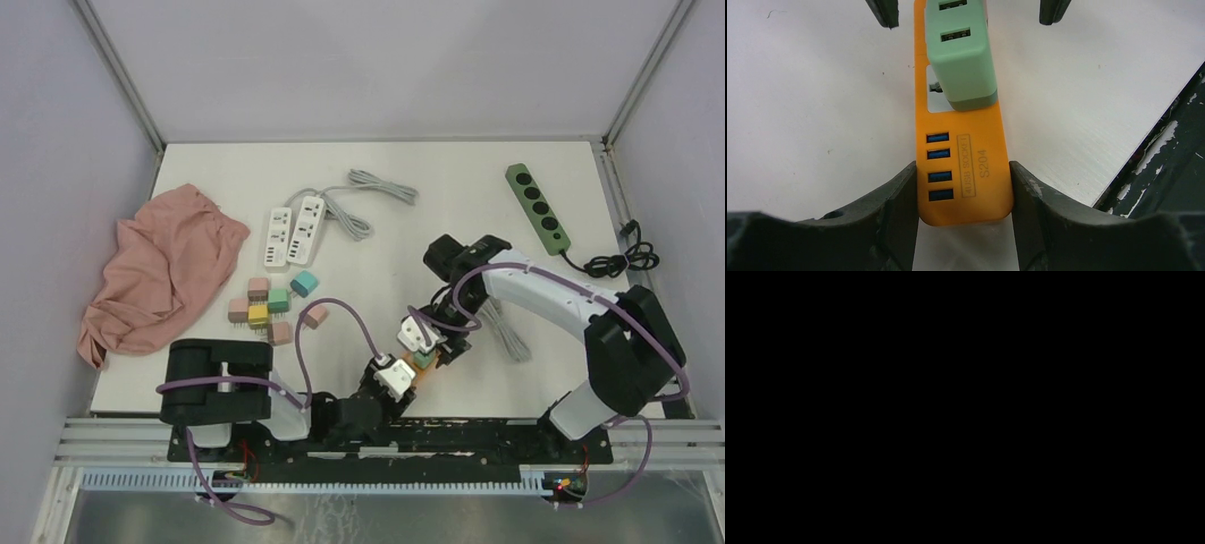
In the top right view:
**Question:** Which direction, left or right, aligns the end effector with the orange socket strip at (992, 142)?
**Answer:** right

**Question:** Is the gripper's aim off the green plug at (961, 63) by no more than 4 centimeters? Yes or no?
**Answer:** no

